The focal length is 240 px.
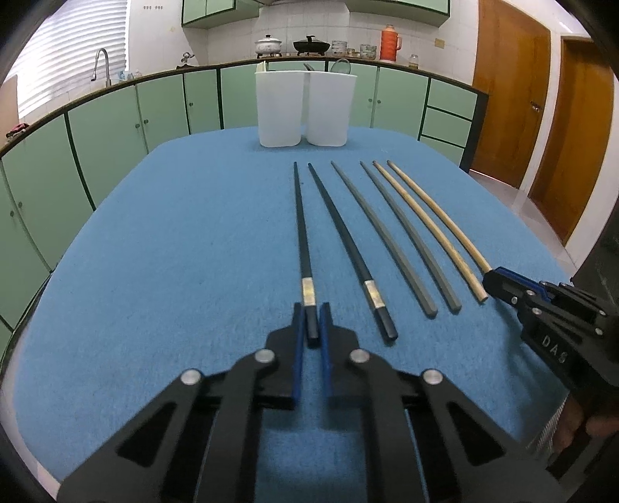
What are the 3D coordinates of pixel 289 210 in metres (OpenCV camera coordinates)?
(-0.020, -0.039, 0.213)

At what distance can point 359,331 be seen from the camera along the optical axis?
12.6 cm

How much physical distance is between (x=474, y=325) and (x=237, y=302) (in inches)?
6.09

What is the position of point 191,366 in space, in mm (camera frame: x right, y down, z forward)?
(-64, 60, 104)

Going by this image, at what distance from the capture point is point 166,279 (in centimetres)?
14.7

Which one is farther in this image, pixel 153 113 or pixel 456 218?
pixel 153 113

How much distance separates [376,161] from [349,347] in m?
0.288

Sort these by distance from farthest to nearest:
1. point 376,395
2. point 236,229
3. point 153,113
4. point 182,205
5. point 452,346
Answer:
point 153,113 > point 182,205 > point 236,229 > point 452,346 > point 376,395

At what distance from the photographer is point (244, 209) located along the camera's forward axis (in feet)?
0.697

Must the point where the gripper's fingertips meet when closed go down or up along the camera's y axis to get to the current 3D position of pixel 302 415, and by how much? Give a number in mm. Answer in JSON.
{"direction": "down", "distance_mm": 40}

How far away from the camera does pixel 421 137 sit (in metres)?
1.501

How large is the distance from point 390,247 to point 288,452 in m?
0.154

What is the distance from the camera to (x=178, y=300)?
135 mm

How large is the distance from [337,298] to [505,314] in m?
0.132

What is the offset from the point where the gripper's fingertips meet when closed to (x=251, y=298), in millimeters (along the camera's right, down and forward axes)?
(-36, -7, 9)

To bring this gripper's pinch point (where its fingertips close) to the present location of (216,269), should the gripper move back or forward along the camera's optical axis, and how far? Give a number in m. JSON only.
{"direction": "forward", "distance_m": 0.026}

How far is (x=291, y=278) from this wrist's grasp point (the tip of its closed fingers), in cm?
3.3

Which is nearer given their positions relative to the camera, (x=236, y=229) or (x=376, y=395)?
(x=376, y=395)

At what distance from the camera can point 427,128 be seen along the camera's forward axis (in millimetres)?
1436

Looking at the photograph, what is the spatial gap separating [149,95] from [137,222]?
4.942ft

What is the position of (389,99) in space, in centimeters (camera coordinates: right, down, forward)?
(56.1, -111.4, 138.3)

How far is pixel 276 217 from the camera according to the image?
0.204m

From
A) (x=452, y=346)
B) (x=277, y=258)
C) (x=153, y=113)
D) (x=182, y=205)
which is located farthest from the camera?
(x=153, y=113)

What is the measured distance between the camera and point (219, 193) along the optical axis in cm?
23.6

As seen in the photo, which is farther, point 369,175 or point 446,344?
point 369,175

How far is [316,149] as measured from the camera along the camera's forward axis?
1.135 ft

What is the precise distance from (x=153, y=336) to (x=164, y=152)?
0.398 m
